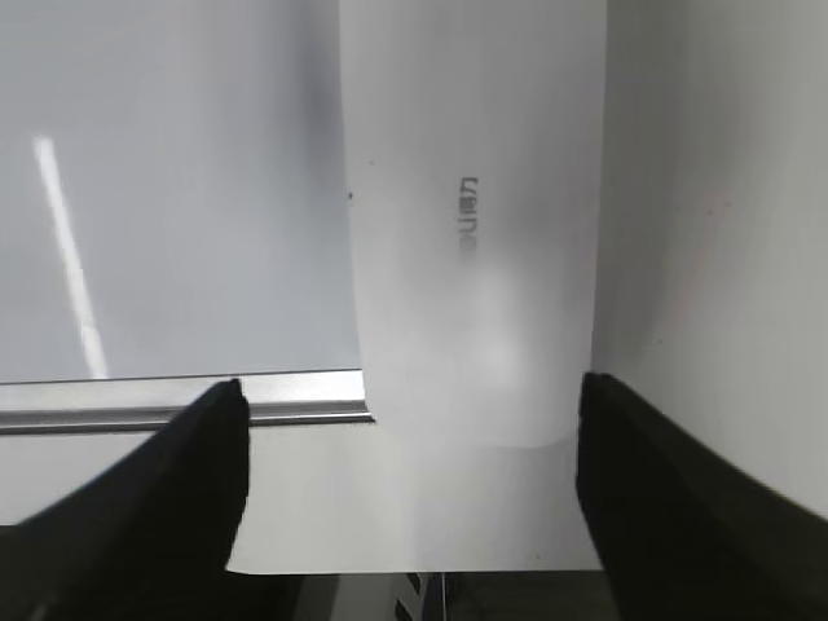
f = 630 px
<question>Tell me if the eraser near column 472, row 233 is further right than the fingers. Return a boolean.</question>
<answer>True</answer>
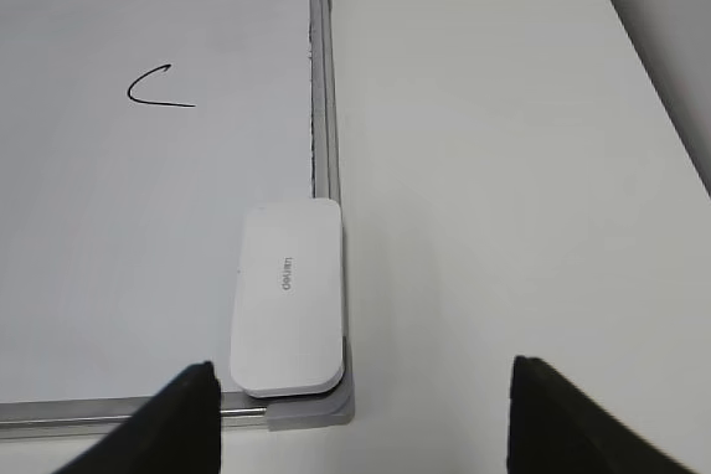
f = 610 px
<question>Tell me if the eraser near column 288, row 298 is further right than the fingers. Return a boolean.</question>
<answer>False</answer>
